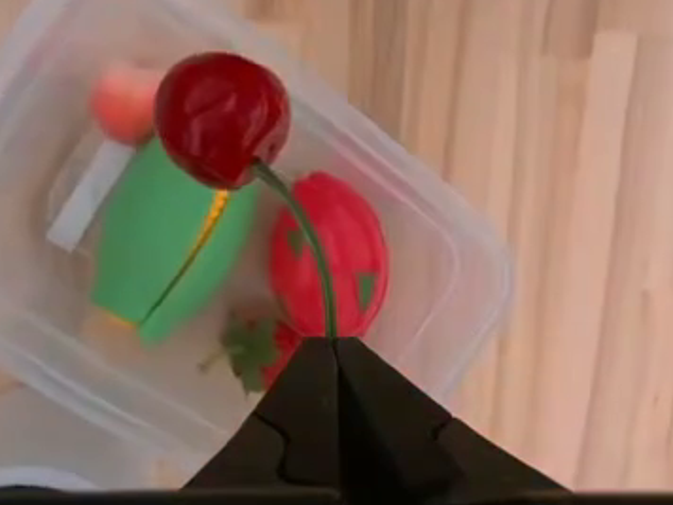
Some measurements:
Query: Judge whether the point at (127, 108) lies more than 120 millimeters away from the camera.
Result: yes
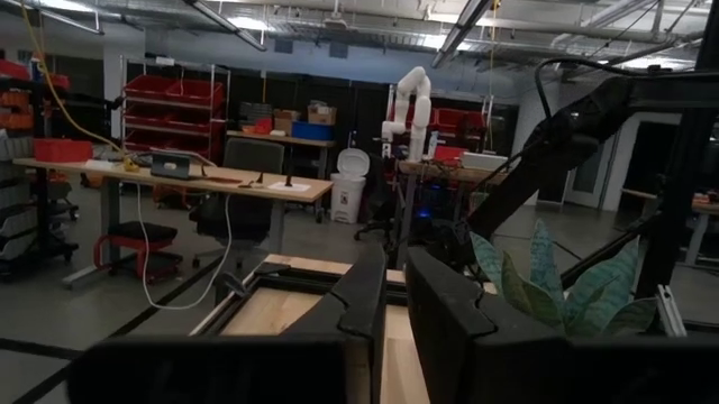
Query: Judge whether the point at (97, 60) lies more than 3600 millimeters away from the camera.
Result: yes
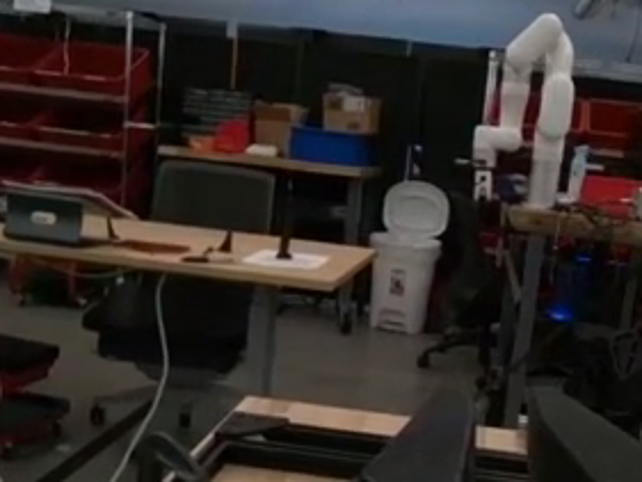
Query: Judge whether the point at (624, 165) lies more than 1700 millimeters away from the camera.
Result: yes
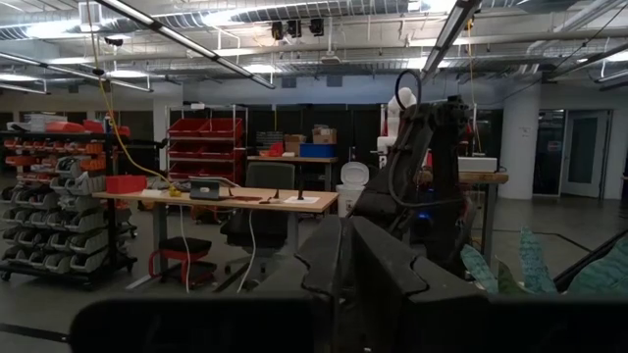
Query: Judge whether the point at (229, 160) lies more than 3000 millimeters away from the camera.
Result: yes
